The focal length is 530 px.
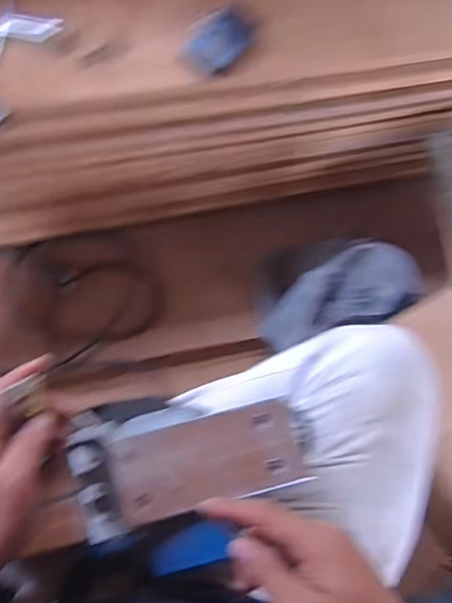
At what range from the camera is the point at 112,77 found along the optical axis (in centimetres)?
60.1

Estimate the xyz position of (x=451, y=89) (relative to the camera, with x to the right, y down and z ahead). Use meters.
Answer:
(0.268, -0.241, 0.784)

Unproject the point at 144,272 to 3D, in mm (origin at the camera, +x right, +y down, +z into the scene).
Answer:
(-118, -30, 744)

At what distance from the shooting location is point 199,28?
63.5 centimetres

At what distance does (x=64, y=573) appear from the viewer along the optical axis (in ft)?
1.359

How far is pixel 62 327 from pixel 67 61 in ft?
0.976

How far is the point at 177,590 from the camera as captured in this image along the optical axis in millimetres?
404

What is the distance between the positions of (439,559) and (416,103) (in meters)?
0.603

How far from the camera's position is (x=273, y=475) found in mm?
431

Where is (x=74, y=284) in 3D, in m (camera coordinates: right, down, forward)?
(-0.209, -0.014, 0.710)

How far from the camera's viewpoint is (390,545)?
469 mm

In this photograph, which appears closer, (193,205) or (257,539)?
(257,539)

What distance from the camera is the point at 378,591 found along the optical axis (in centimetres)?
29.8

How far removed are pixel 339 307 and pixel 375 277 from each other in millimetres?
54

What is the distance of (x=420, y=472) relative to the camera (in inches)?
20.23

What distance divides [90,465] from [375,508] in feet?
0.851

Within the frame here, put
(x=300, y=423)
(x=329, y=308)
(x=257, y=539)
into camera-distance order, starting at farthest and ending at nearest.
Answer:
(x=329, y=308), (x=300, y=423), (x=257, y=539)

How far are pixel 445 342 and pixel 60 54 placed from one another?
52.9 centimetres

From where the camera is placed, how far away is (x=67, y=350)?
0.683m

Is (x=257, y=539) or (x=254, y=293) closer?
(x=257, y=539)

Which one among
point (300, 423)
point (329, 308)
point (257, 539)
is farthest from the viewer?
point (329, 308)

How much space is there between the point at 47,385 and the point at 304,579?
45.0 centimetres
